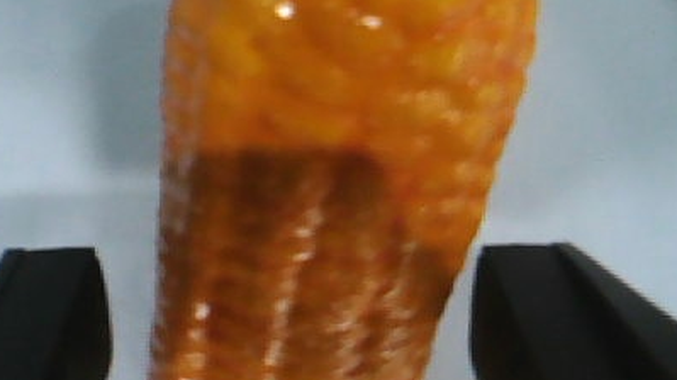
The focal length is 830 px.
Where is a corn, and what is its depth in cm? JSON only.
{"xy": [326, 201], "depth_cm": 10.1}
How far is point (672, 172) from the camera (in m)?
0.143
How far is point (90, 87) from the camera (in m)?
0.149
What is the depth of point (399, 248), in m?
0.106
